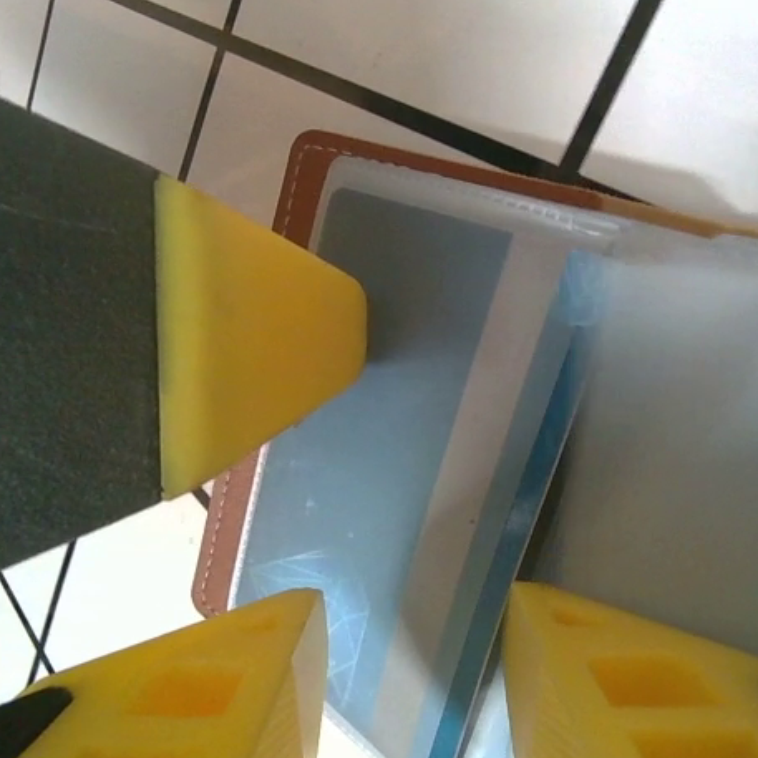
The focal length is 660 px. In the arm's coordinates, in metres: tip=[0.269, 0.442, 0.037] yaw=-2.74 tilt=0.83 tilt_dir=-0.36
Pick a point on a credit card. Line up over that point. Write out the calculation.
Credit card: at (508, 473)
Where the gripper would land: (451, 605)
Error right in the picture ≈ 0.011 m
Error up in the picture ≈ 0.020 m
Picture right, in the arm's axes = (cos(yaw), sin(yaw)) = (cos(-2.74), sin(-2.74)) = (-0.920, -0.391)
Picture up, in the arm's axes = (-sin(yaw), cos(yaw)) = (0.391, -0.920)
Move = error right × picture right + error up × picture up = 0.011 × (-0.920, -0.391) + 0.020 × (0.391, -0.920) = (-0.002, -0.023) m
Goal = tip + move = (0.269, 0.442) + (-0.002, -0.023) = (0.267, 0.419) m
Length of the move = √((-0.002)² + (-0.023)²) = 0.023 m
Lined up to begin with (within 0.02 m)? 0.023 ≥ 0.02, so no
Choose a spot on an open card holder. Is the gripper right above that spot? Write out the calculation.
Open card holder: at (417, 322)
Where the gripper would land: (451, 605)
Error right in the picture ≈ -0.003 m
Error up in the picture ≈ 0.044 m
Picture right, in the arm's axes = (cos(yaw), sin(yaw)) = (cos(-2.74), sin(-2.74)) = (-0.920, -0.391)
Picture up, in the arm's axes = (-sin(yaw), cos(yaw)) = (0.391, -0.920)
Move = error right × picture right + error up × picture up = -0.003 × (-0.920, -0.391) + 0.044 × (0.391, -0.920) = (0.020, -0.039) m
Goal = tip + move = (0.269, 0.442) + (0.020, -0.039) = (0.289, 0.403) m
Length of the move = √(0.020² + (-0.039)²) = 0.044 m
Lined up (within 0.02 m)? 0.044 ≥ 0.02, so no
